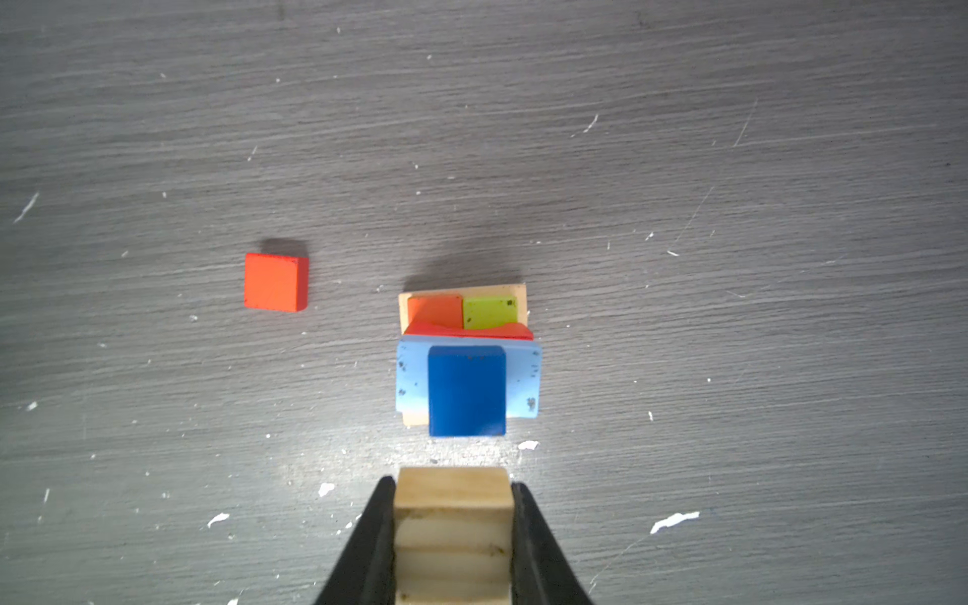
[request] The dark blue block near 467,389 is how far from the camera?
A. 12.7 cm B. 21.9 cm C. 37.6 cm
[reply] A.
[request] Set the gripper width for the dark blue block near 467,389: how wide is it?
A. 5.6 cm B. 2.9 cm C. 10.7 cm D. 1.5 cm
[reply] B.
